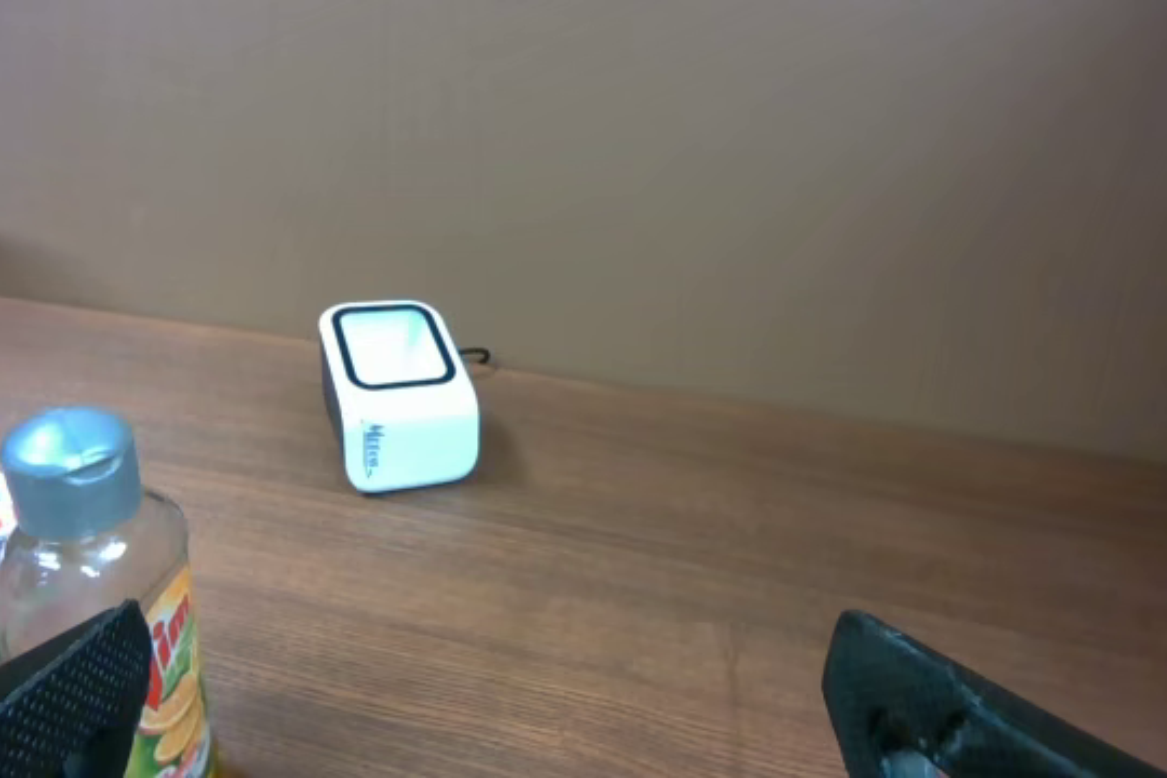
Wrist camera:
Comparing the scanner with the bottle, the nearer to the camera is the bottle.
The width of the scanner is 3.7 inches.
